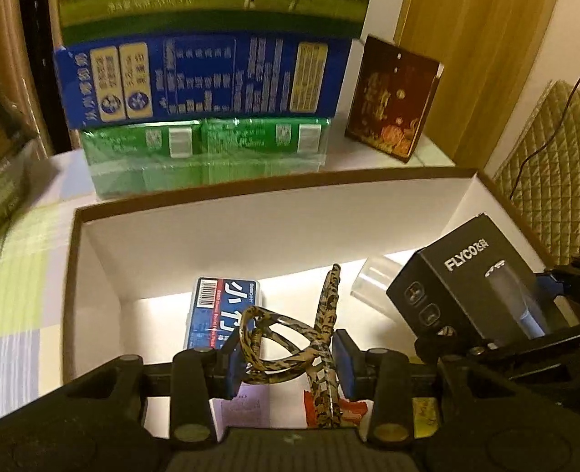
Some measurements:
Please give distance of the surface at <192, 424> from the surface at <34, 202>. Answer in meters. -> around 0.42 m
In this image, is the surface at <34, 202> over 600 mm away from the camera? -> no
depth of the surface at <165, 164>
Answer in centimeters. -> around 34 cm
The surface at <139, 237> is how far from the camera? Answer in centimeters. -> around 23 cm
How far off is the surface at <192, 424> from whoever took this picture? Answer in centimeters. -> around 6 cm
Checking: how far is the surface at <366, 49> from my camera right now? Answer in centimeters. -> around 39 cm
